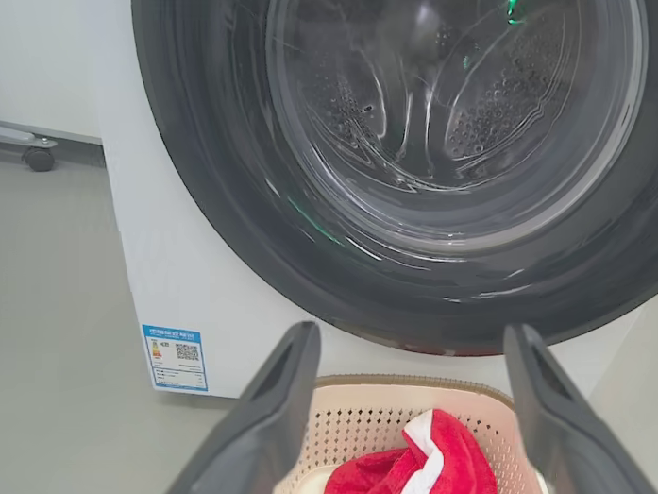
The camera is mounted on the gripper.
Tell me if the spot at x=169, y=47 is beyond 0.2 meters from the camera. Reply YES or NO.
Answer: YES
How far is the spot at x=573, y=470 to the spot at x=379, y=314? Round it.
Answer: My estimate is 0.38 meters.
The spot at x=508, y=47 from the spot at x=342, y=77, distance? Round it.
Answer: About 0.15 meters, straight-line.
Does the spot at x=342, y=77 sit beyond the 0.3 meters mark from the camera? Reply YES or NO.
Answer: YES
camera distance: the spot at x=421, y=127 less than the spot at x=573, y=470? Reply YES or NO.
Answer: NO
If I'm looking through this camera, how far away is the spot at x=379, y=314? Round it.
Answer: Its depth is about 0.44 meters.
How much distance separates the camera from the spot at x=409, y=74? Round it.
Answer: The spot at x=409, y=74 sits about 0.43 meters away.
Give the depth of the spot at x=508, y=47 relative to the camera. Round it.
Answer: Looks like 0.39 meters.
